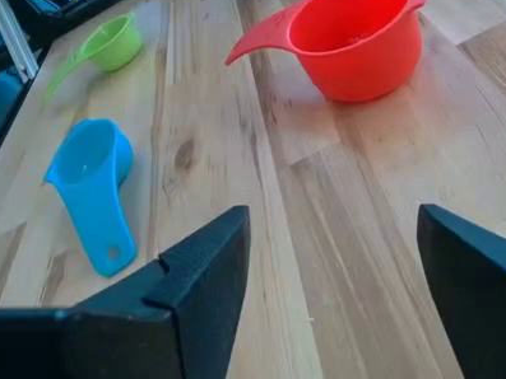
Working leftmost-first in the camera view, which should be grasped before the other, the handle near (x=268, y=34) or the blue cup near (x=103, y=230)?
The blue cup
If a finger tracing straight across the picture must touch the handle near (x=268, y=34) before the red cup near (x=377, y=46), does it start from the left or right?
Left
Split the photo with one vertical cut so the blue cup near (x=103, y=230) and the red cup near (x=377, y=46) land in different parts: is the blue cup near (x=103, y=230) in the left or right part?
Left
